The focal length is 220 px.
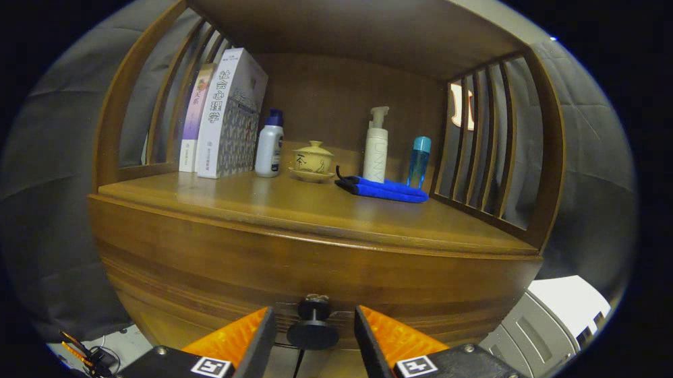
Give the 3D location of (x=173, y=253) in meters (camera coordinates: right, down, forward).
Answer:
(-0.127, 0.053, 0.132)

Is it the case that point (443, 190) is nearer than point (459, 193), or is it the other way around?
point (459, 193)

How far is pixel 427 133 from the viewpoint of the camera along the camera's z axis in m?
0.50

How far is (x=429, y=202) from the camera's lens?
1.340 ft

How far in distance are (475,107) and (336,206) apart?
1.253 feet

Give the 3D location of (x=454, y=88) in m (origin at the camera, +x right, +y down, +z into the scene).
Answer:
(0.296, -0.297, 0.438)

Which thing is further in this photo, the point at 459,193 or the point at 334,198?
the point at 459,193

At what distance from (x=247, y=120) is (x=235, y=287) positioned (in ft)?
1.08

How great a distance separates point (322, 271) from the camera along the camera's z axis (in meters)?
0.14

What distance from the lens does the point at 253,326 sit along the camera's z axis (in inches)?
3.81

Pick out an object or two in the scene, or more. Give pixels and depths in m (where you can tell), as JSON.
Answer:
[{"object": "countertop stand books", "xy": [224, 118], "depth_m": 0.271}, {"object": "white box", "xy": [560, 313]}, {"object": "white bottle", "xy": [270, 143], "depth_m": 0.352}, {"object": "dark round knob", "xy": [312, 331]}, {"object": "lidded tea bowl", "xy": [312, 161], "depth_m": 0.375}, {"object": "folded blue cloth", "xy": [382, 190], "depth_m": 0.343}]

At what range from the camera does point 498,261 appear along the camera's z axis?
0.528ft

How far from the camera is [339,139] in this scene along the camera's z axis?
48.8cm

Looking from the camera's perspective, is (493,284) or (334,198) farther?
(334,198)

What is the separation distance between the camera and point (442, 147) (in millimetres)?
494

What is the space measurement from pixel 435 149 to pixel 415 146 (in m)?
0.13

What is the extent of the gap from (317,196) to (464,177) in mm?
314

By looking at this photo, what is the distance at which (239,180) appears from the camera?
291mm
